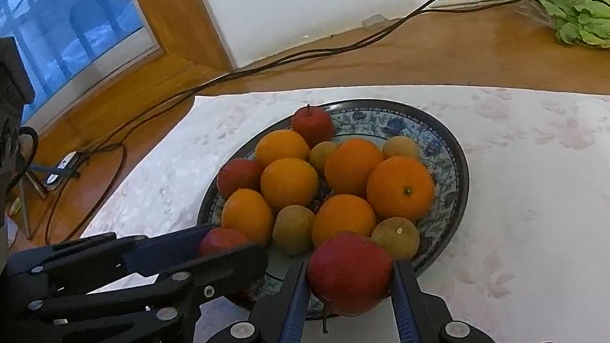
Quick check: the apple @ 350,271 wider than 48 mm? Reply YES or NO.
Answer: NO.
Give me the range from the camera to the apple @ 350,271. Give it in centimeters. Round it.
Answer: Approximately 10 cm.
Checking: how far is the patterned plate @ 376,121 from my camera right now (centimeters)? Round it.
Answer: Approximately 24 cm.
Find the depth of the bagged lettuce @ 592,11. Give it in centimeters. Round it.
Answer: Approximately 26 cm.
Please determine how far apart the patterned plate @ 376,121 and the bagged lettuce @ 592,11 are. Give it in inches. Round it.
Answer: Approximately 13 in.
